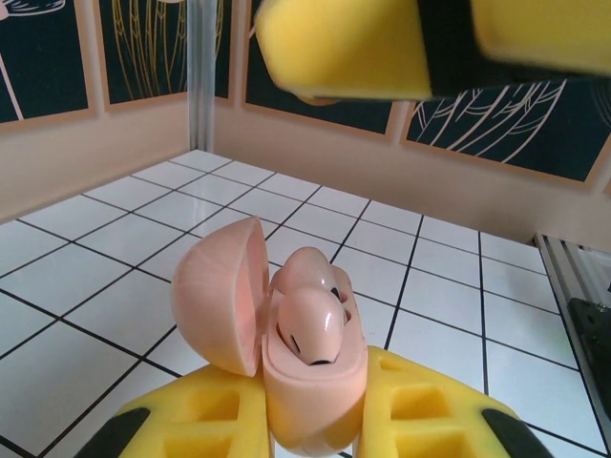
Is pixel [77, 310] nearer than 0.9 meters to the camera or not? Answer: yes
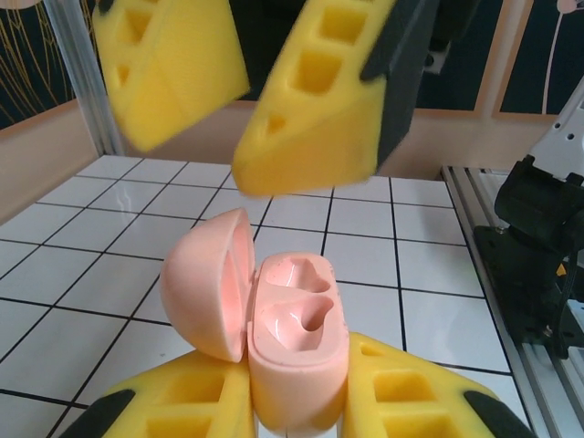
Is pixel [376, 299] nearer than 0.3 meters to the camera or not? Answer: no
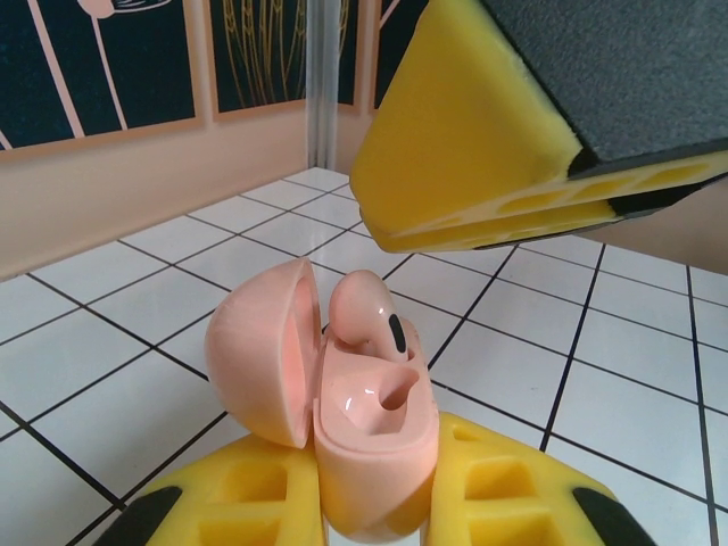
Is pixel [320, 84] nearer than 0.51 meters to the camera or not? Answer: no
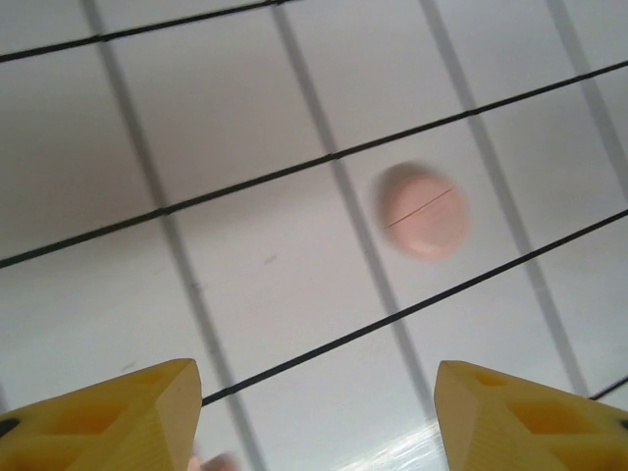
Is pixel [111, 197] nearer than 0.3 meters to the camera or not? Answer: yes
